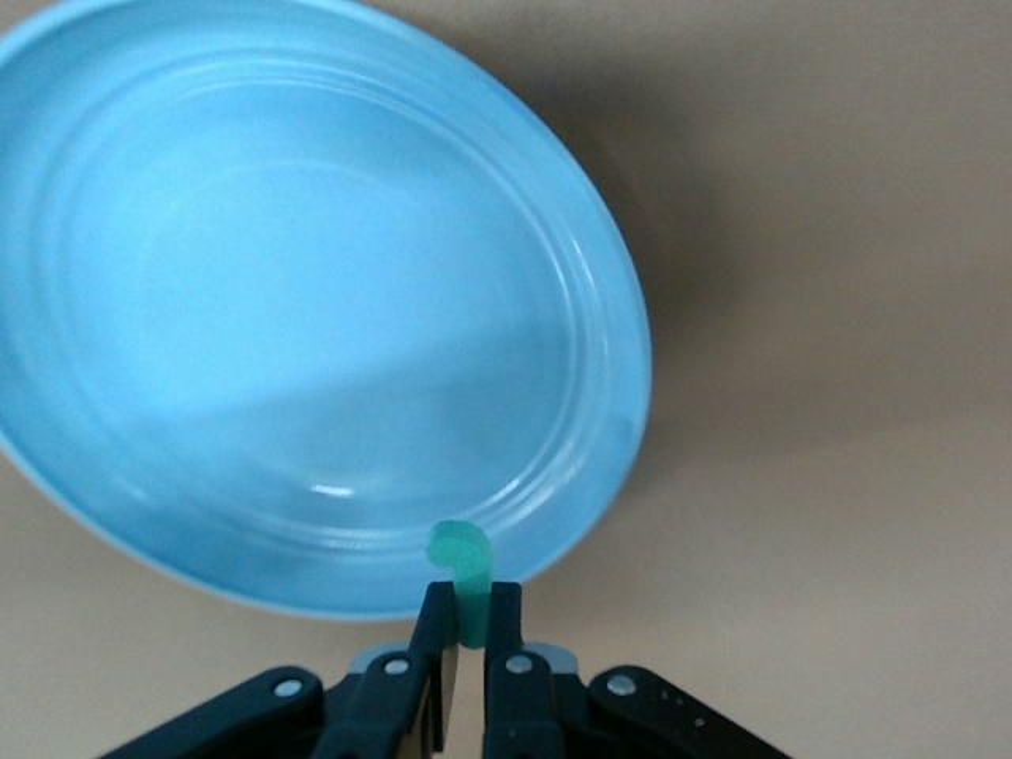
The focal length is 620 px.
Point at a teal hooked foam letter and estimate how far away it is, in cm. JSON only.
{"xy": [465, 555], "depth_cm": 15.2}
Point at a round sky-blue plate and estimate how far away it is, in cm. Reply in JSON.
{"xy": [317, 317], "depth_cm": 18.2}
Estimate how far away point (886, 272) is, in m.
0.17
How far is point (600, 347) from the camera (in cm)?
17.3
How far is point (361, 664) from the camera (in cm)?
13.1
